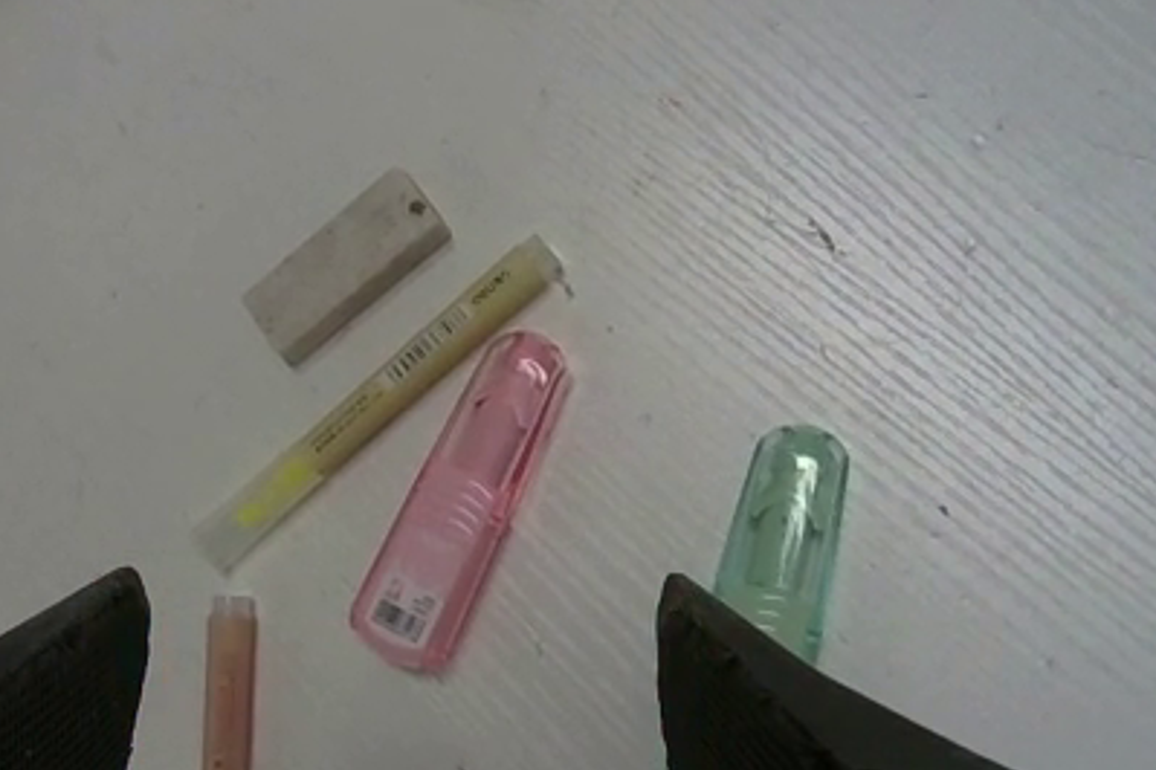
Operator: Before I do anything, I need to know how wide the grey eraser seen at column 392, row 227 is. [centimeters] Leave out the unit.
Robot: 2.2
Operator: What depth does the camera see the grey eraser seen at column 392, row 227 at (centimeters)? Leave out the unit.
Robot: 28.5
Operator: the depth at the pink highlighter seen at column 436, row 557 (centimeters)? Leave out the unit.
Robot: 27.1
Operator: Is it the pink highlighter seen at column 436, row 557 or the grey eraser seen at column 392, row 227 that's larger?
Robot: pink highlighter
Operator: Set the gripper width for the pink highlighter seen at column 436, row 557: how wide is it (centimeters)? Leave out the unit.
Robot: 2.4
